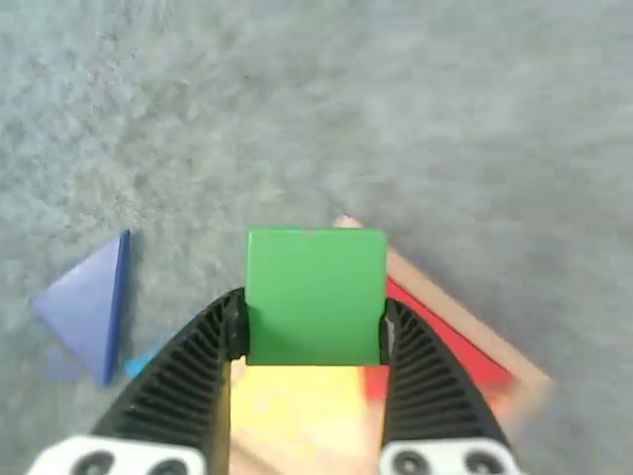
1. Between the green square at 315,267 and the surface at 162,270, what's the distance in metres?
0.109
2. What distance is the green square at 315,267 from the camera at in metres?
0.121
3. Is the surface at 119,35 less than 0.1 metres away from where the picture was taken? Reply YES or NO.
NO
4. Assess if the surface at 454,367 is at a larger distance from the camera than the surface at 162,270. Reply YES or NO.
NO
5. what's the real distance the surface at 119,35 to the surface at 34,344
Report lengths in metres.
0.143
